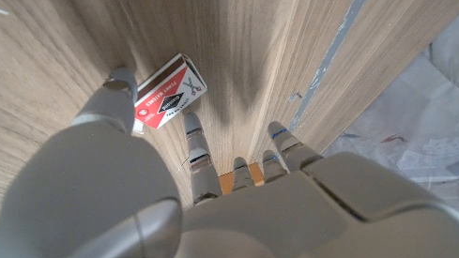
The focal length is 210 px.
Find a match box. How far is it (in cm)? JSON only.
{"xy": [168, 92], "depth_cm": 14.8}
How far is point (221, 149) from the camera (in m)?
0.305
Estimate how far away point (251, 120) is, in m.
0.274
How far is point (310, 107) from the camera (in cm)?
33.1
